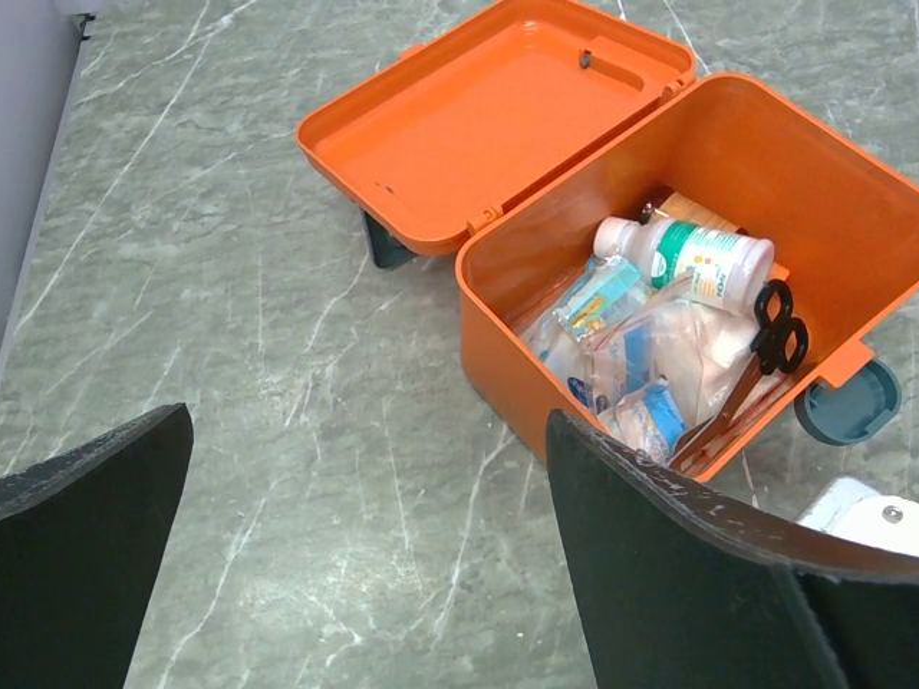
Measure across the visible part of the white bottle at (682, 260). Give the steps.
Physical size ≈ 10.2 cm
Opposite edges: (595, 241), (766, 279)
Size in the image = sqrt((766 - 595)^2 + (279 - 241)^2) = 175 px
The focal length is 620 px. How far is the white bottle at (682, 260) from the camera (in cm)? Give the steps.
Distance = focal length * physical size / size in the image = 620 * 10.2 / 175 = 36.1 cm
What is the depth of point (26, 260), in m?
0.505
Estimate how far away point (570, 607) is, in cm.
35.7
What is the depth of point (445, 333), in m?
0.436
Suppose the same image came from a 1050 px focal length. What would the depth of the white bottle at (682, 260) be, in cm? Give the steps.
Distance = focal length * physical size / size in the image = 1050 * 10.2 / 175 = 61.2 cm
